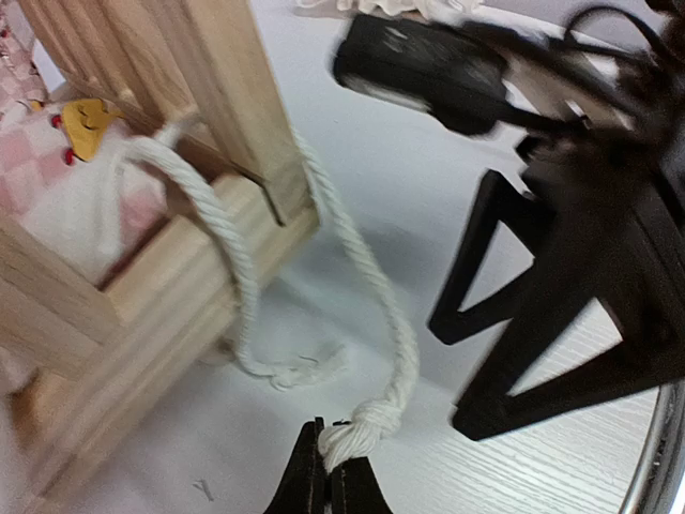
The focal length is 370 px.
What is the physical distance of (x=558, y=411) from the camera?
0.297ft

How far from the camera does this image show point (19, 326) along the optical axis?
0.217 ft

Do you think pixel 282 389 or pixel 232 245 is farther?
pixel 282 389

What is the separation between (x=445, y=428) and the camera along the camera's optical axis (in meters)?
0.17

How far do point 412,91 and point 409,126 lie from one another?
220mm

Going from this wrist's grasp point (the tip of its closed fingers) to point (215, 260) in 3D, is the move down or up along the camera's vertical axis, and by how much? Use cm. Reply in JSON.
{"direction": "up", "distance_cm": 4.9}

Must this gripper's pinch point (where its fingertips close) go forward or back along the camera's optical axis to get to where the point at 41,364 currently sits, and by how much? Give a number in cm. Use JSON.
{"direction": "back", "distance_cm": 1.8}

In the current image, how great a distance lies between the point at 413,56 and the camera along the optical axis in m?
0.09

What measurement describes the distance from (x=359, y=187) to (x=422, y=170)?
2.00 inches

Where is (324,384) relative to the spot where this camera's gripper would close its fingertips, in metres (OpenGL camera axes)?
(-0.004, -0.023, -0.104)

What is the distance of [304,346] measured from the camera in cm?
21.1

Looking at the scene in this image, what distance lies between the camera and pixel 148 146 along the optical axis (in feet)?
0.31

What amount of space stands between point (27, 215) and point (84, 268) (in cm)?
2.3

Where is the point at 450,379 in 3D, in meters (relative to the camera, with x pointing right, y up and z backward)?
(0.065, -0.071, -0.186)

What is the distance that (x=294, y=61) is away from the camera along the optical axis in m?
0.40

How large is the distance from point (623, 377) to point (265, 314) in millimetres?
195

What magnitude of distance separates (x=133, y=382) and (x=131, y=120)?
13.6 cm

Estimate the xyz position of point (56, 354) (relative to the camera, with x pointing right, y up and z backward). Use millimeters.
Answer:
(-77, -29, -78)

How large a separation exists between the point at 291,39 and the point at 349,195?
0.31 m

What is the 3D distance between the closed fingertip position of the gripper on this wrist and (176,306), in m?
0.06

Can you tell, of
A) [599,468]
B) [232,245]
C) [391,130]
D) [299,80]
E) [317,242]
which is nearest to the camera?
[232,245]

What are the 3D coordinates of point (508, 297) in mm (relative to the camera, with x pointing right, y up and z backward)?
(82, -22, -156)

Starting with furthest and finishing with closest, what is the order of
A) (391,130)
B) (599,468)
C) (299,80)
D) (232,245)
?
(299,80), (391,130), (599,468), (232,245)

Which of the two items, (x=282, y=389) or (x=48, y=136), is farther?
(x=282, y=389)

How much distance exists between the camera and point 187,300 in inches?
4.43

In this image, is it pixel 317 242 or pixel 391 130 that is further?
pixel 391 130

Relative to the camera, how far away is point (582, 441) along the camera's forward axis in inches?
5.91
